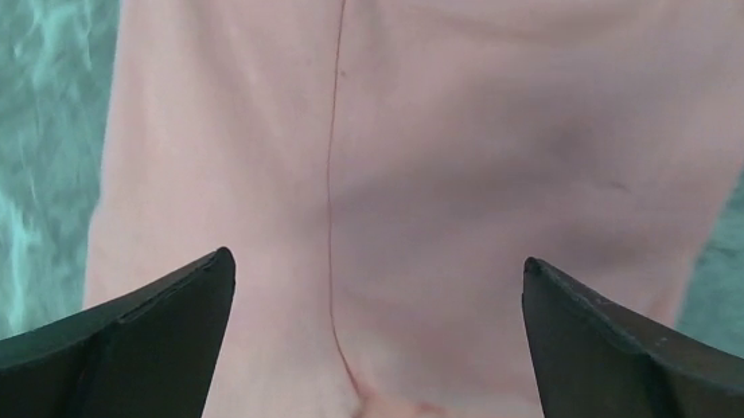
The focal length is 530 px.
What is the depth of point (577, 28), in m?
0.203
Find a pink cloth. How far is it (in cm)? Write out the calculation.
Location: (394, 88)
Endpoints: (101, 201), (724, 201)
Size in the image = 724 - 101 = 623 px
Physical size ≈ 25.1 cm
Depth = focal length * physical size / size in the image = 530 * 25.1 / 623 = 21.4 cm
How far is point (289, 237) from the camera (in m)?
0.213
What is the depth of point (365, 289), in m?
0.215
